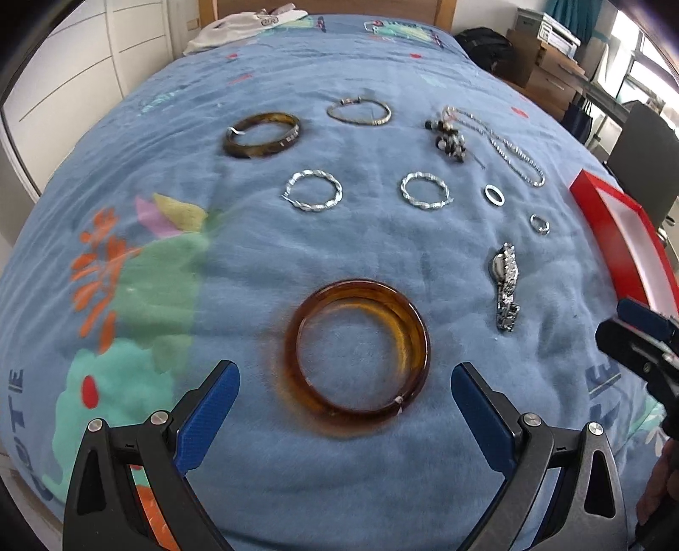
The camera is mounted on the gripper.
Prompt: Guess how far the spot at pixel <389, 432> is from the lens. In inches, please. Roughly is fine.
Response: 4 inches

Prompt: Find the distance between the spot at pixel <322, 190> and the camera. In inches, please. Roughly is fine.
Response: 7 inches

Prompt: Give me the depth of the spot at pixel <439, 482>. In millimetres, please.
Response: 96 millimetres

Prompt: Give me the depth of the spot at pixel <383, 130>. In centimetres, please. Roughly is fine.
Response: 22 centimetres

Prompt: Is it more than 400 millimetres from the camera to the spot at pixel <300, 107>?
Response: No

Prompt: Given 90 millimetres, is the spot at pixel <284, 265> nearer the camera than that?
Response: No

